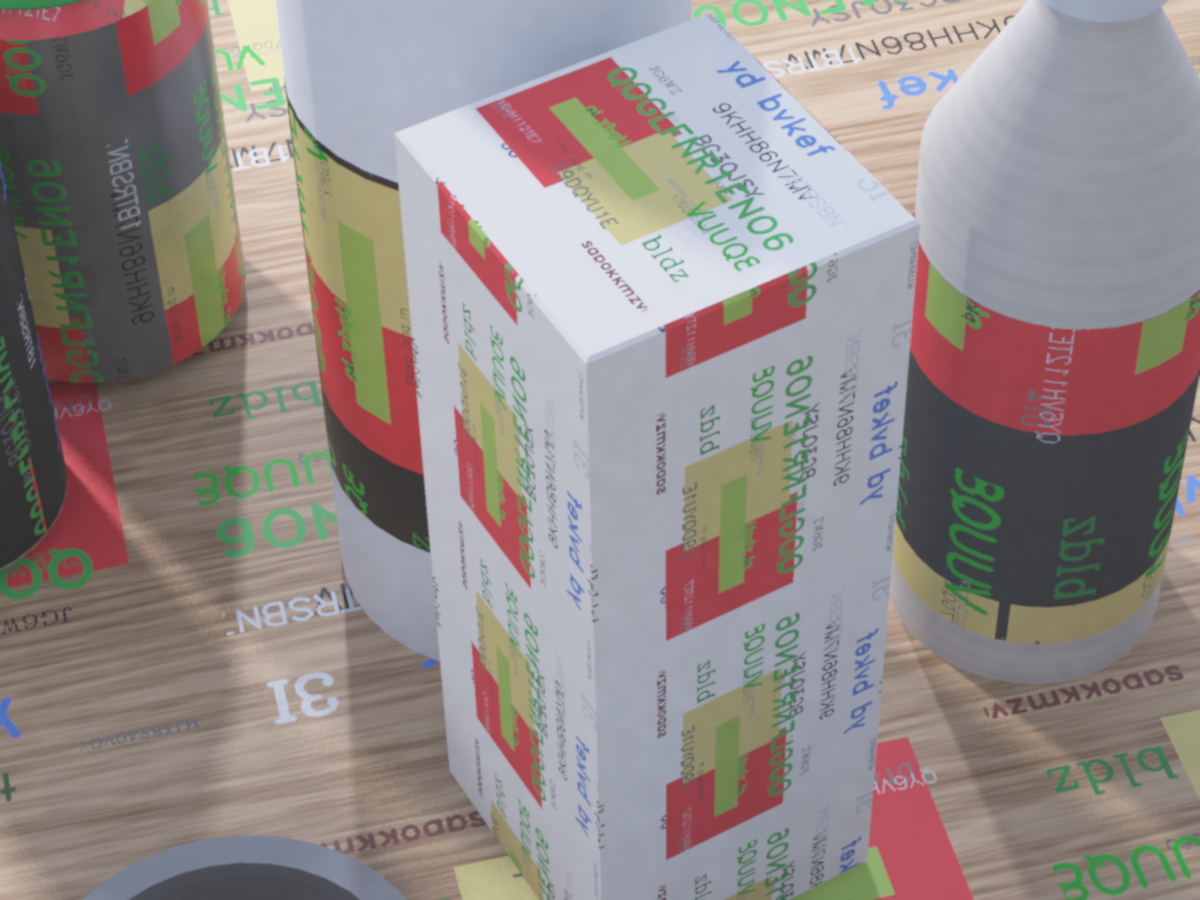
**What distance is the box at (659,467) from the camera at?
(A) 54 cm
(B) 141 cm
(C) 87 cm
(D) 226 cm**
(A)

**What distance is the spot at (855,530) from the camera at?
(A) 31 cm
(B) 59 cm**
(B)

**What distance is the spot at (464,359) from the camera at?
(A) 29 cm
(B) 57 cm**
(B)

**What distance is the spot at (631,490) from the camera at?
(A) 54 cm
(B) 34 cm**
(A)

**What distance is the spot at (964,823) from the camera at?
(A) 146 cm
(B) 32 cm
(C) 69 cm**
(C)

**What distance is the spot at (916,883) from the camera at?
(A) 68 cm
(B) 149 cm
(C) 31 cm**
(A)

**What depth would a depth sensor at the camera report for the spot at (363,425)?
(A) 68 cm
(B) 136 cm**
(A)

